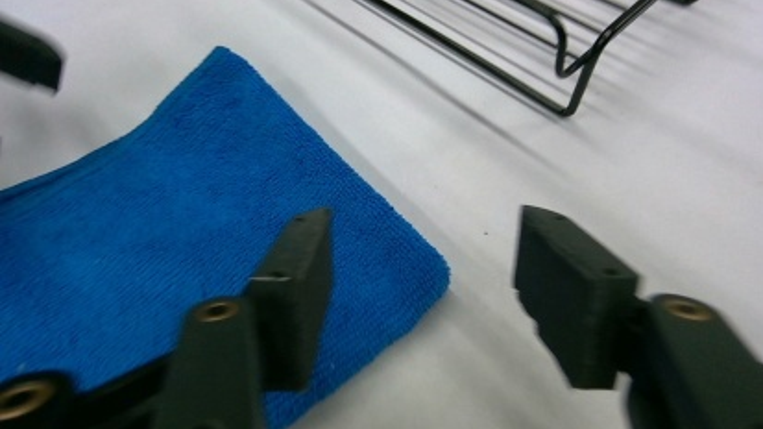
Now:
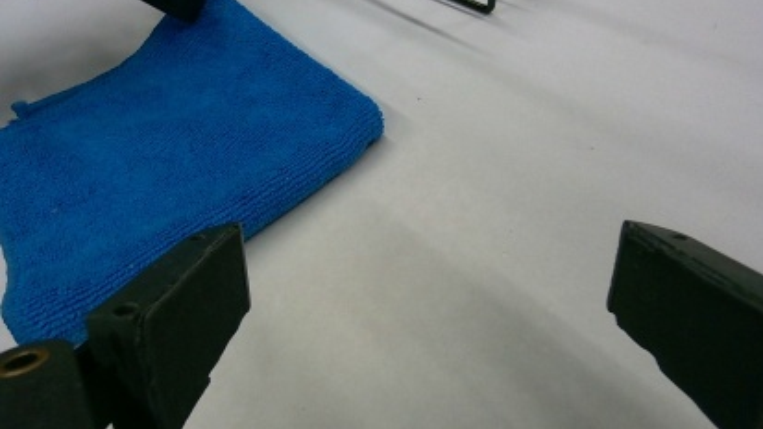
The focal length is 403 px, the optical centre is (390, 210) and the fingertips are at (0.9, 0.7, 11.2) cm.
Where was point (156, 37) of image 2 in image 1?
[160, 116]
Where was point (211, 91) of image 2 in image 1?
[228, 201]
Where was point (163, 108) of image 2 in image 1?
[167, 218]
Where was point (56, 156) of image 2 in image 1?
[29, 280]
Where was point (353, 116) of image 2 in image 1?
[416, 276]
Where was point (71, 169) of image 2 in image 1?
[47, 303]
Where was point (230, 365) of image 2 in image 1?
out of view
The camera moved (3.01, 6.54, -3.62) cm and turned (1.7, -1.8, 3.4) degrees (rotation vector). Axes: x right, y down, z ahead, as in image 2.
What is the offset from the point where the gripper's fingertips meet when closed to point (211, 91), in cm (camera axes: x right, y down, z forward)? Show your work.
In image 1: (228, 201)
Lens distortion: small
With the camera's turn undone = (228, 201) rotated by (-1.7, 1.8, -3.4) degrees = (243, 222)
Shift in y = 222 - 91 = 131 px
Pixels from centre = 222 - 210 = 12 px
Depth = (focal length * move down - pixels from centre * move ahead) / shift = (403 * 6.54 - 12 * (-3.62)) / 131 = (2635.62 - (-43.44)) / 131 = 2679.06 / 131 = 20.5 cm
Right of the camera = (x - centre x) * depth / focal length = (211 - 390) * 20.5 / 403 = -9.1 cm
Down from the camera = (y - centre y) * depth / focal length = (91 - 210) * 20.5 / 403 = -6.1 cm
Offset = (right, down, depth) - fingertips = (-9.1, -6.1, 20.5) - (0.9, 0.7, 11.2) = (-10.0, -6.8, 9.3) cm
Is that point where the fingertips would close? no
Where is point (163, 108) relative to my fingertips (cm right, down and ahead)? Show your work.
In image 1: (167, 218)
Lens distortion: small
With the camera's turn undone = (167, 218) rotated by (-1.7, 1.8, -3.4) degrees = (184, 242)
Shift in y = 242 - 108 = 134 px
Pixels from centre = 242 - 210 = 32 px
Depth = (focal length * move down - pixels from centre * move ahead) / shift = (403 * 6.54 - 32 * (-3.62)) / 134 = (2635.62 - (-115.84)) / 134 = 2751.46 / 134 = 20.5 cm
Right of the camera = (x - centre x) * depth / focal length = (163 - 390) * 20.5 / 403 = -11.5 cm
Down from the camera = (y - centre y) * depth / focal length = (108 - 210) * 20.5 / 403 = -5.2 cm
Offset = (right, down, depth) - fingertips = (-11.5, -5.2, 20.5) - (0.9, 0.7, 11.2) = (-12.4, -5.9, 9.3) cm
Is that point where the fingertips would close? no
